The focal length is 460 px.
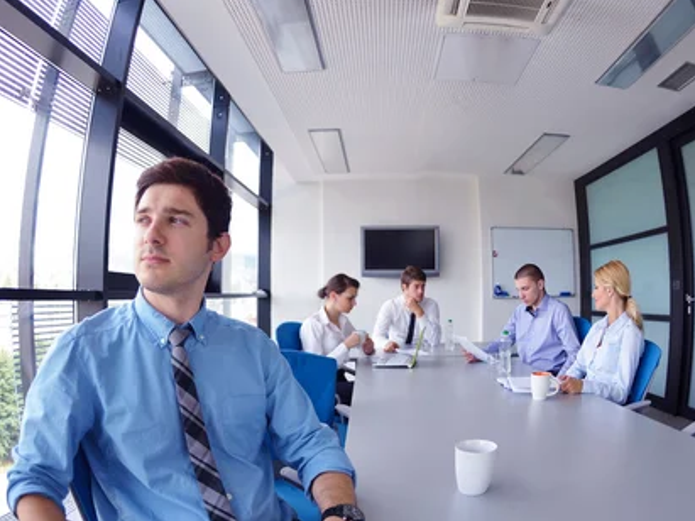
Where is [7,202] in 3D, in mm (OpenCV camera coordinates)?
(-1451, -248, 1893)

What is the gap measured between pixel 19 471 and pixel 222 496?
385 millimetres

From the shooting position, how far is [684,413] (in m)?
4.49

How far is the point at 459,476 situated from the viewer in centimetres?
105

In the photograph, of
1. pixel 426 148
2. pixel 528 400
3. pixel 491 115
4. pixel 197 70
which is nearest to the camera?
pixel 528 400

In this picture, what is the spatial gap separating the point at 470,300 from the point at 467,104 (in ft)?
10.5

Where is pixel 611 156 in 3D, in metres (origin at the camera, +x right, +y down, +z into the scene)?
(3.18, -1.26, 5.66)

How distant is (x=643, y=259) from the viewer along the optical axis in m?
5.25

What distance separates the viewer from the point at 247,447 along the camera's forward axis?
41.7 inches

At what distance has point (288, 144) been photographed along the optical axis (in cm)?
530

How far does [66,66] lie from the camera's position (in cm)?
196

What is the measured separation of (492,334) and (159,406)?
605cm

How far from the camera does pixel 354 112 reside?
431cm

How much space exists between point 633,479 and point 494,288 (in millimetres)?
5527

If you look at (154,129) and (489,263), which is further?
(489,263)

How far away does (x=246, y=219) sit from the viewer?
5397 mm

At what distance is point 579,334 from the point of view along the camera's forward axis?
12.7 feet

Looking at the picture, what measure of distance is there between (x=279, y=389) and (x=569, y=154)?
5473 mm

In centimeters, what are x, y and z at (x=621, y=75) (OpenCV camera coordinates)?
(212, -144, 365)

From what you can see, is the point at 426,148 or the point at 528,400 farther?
the point at 426,148

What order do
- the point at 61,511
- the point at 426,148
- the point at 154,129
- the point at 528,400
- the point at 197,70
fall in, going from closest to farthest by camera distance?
the point at 61,511 < the point at 528,400 < the point at 154,129 < the point at 197,70 < the point at 426,148

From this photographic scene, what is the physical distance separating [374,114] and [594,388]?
307 centimetres

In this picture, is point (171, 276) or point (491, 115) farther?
point (491, 115)
